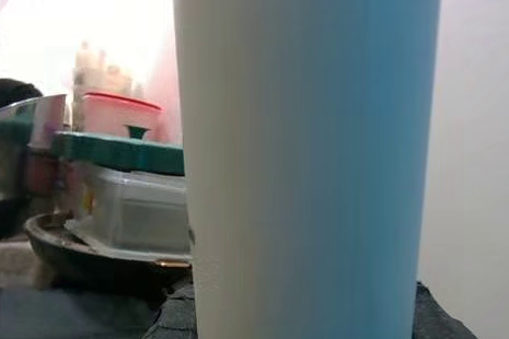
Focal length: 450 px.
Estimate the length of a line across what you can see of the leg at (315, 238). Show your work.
Real span ≈ 3.0 cm
Edges: (194, 238), (419, 238)
Apparent span = 419 - 194 = 225 px
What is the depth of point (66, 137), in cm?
81.3
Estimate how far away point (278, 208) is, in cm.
5.4
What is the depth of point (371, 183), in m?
0.054
